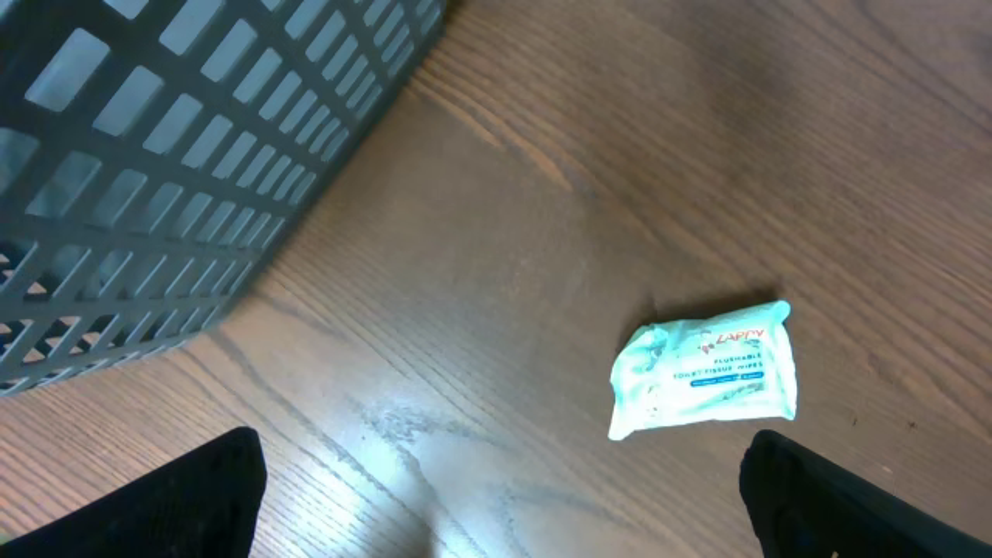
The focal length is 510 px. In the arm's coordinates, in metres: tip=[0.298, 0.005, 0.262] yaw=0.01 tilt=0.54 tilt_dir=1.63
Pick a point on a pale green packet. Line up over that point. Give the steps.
Pale green packet: pixel (701, 369)
Where the gripper would land: (508, 359)
Gap right in the picture ≈ 0.126 m
Gap up in the picture ≈ -0.002 m
Picture right, in the arm's axes = (cos(yaw), sin(yaw)) = (cos(0.01), sin(0.01)) = (1.000, 0.010)
Picture up, in the arm's axes = (-sin(yaw), cos(yaw)) = (-0.010, 1.000)
Move = gap right * picture right + gap up * picture up = 0.126 * (1.000, 0.010) + (-0.002) * (-0.010, 1.000) = (0.126, -0.001) m
New position = tip + move = (0.298, 0.005) + (0.126, -0.001) = (0.424, 0.004) m
Distance to move = sqrt(0.126^2 + (-0.001)^2) = 0.126 m
Lined up before the move (within 0.02 m)? 0.126 >= 0.02, so no
